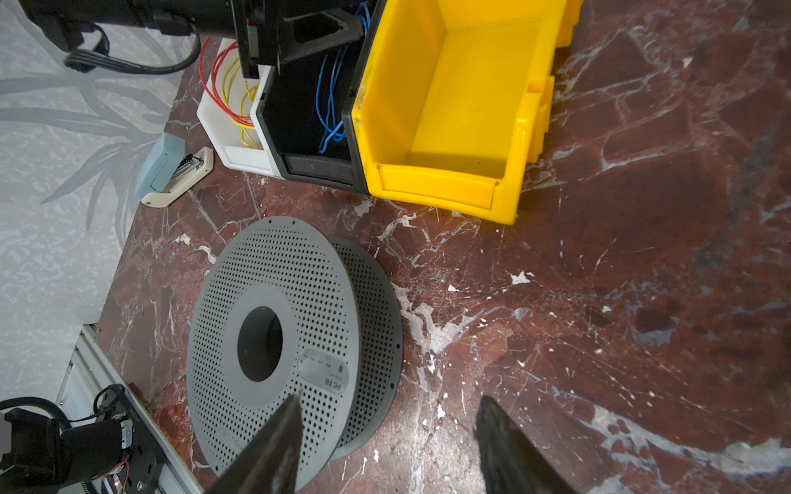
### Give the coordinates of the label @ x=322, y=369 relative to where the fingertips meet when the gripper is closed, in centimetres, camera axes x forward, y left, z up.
(9.3, 4.1, -2.6)

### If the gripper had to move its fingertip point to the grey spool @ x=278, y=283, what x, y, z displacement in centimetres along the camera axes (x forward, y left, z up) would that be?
(13.1, 8.5, 2.4)

